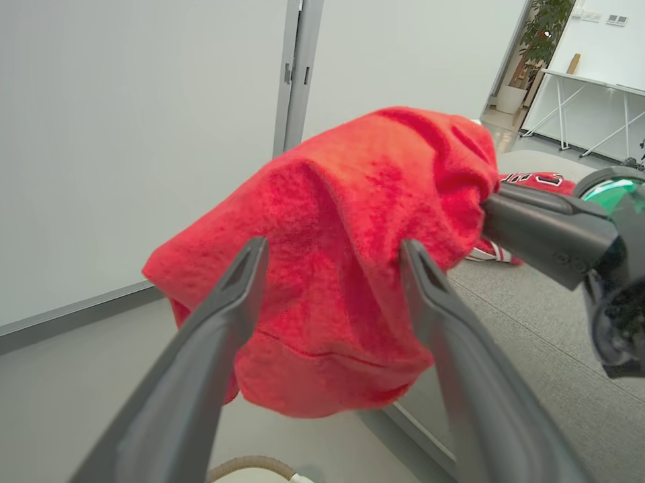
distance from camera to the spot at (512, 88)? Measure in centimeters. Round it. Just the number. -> 372
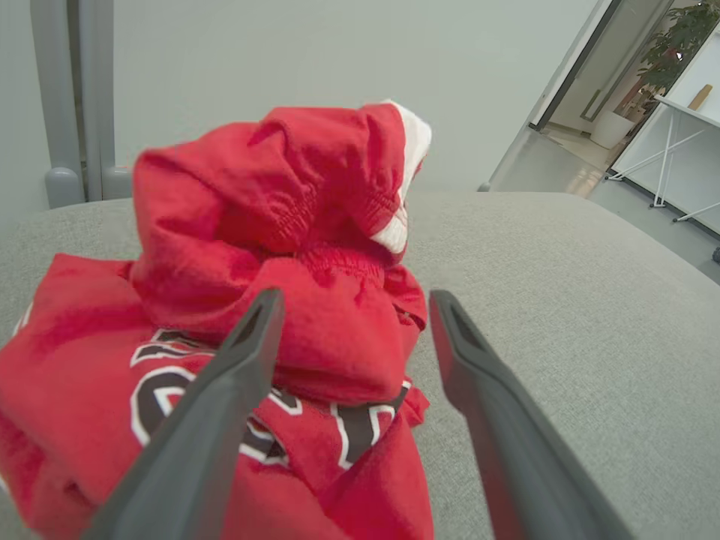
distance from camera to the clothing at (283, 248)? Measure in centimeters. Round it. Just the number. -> 13
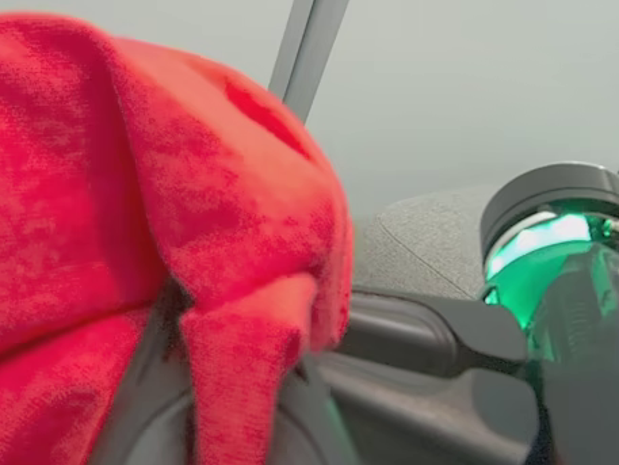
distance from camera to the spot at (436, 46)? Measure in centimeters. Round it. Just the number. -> 91
